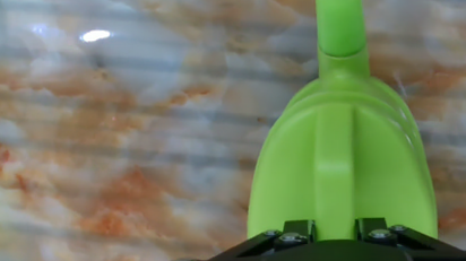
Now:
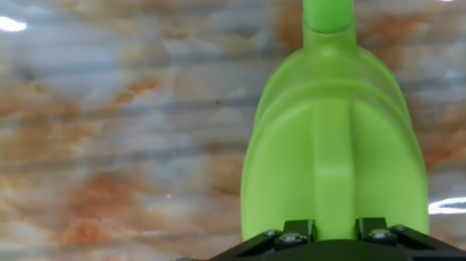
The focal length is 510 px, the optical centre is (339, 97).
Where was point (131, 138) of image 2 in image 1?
[174, 138]
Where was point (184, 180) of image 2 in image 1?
[212, 190]
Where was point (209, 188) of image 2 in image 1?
[233, 202]
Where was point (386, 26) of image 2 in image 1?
[432, 75]
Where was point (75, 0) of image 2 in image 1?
[157, 3]
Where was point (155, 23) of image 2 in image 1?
[220, 35]
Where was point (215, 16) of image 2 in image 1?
[274, 38]
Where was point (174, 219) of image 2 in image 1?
[194, 228]
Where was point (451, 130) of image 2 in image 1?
out of view
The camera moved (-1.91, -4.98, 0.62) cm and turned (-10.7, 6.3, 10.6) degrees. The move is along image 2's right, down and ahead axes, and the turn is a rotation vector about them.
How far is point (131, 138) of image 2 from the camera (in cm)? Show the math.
In image 1: (174, 138)
Lens distortion: small
Without the rotation = (174, 138) rotated by (10.7, -6.3, -10.6) degrees = (112, 79)
Parallax in y = 79 - 138 = -59 px
Pixels from centre = 79 - 97 = -18 px
Depth = (focal length · move down - pixels from centre · move ahead) / parallax = (510 · (-4.98) - (-18) · 0.62) / (-59) = (-2539.8 - (-11.16)) / (-59) = -2528.64 / (-59) = 42.9 cm
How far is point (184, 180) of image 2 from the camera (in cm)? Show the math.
In image 1: (212, 190)
Lens distortion: small
Without the rotation = (212, 190) rotated by (10.7, -6.3, -10.6) degrees = (165, 123)
Parallax in y = 123 - 180 = -57 px
Pixels from centre = 123 - 97 = 26 px
Depth = (focal length · move down - pixels from centre · move ahead) / parallax = (510 · (-4.98) - 26 · 0.62) / (-57) = (-2539.8 - 16.12) / (-57) = -2555.92 / (-57) = 44.8 cm
